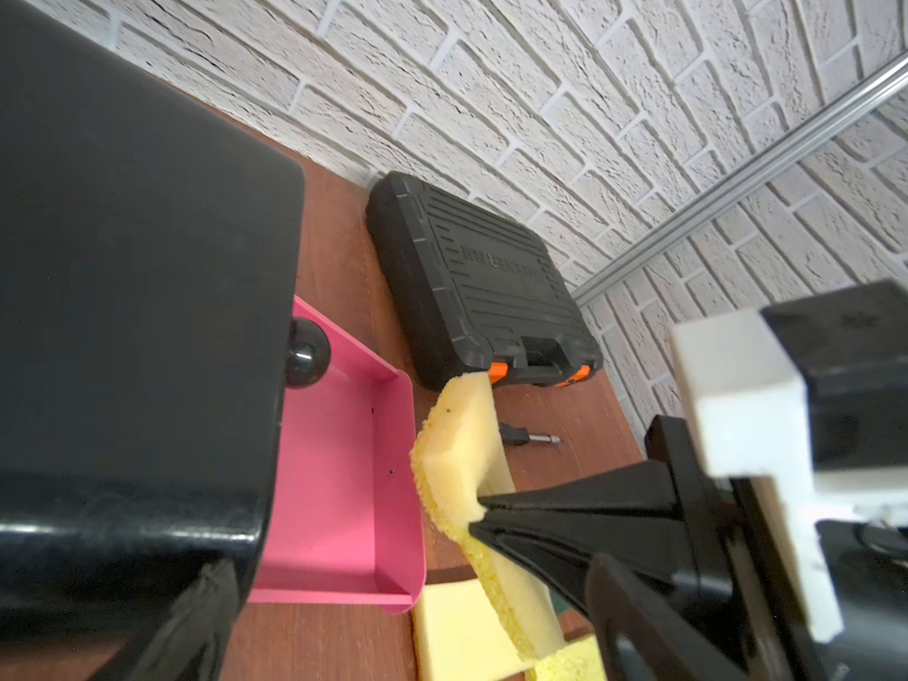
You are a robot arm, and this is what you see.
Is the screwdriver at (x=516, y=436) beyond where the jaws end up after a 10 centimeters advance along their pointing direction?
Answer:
yep
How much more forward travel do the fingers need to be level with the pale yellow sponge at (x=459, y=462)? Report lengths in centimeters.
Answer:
7 centimeters
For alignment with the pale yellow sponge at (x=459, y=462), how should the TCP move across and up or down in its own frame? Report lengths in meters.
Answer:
0.02 meters right and 0.03 meters down
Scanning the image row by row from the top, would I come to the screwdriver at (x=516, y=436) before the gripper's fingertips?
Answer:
yep
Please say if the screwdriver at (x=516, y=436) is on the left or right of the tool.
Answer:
right
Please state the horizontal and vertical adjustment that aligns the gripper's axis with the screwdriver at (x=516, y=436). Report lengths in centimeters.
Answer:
12 centimeters right and 21 centimeters down
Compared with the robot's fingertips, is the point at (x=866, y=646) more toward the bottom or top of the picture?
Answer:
bottom
